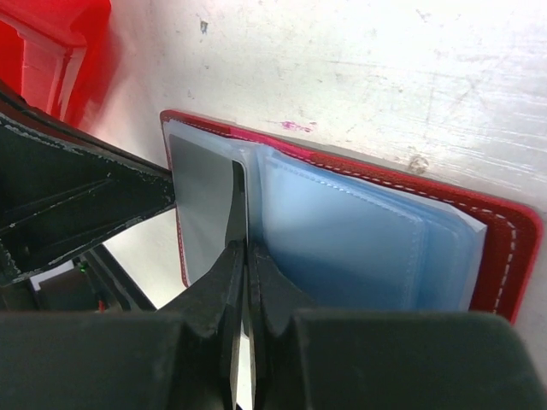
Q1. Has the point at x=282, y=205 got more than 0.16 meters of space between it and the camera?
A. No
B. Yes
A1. A

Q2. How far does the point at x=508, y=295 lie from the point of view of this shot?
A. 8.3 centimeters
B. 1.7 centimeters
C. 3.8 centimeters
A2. A

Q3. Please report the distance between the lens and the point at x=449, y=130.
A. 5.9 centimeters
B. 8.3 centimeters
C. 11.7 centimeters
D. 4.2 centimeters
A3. B

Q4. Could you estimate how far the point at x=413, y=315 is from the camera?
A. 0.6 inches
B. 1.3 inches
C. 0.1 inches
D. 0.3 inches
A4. B

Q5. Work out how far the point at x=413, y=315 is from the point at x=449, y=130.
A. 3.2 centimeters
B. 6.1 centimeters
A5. B

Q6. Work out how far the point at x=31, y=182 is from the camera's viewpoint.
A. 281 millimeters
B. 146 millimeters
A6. B

